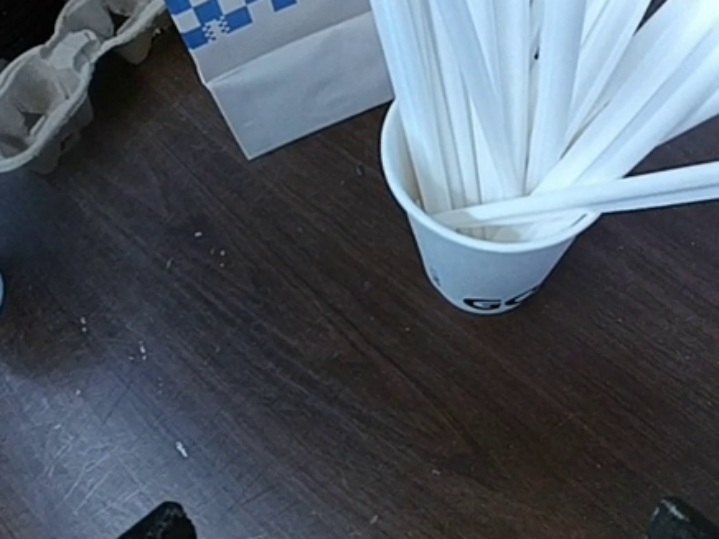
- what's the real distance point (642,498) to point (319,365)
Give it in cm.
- Just about 17.7 centimeters.
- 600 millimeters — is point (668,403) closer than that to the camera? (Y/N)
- Y
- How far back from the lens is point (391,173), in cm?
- Close to 19.3 centimeters.
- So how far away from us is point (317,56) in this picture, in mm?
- Roughly 285 millimeters from the viewpoint.
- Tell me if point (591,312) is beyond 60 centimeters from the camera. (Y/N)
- N
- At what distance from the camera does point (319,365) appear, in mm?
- Maybe 285 millimeters.
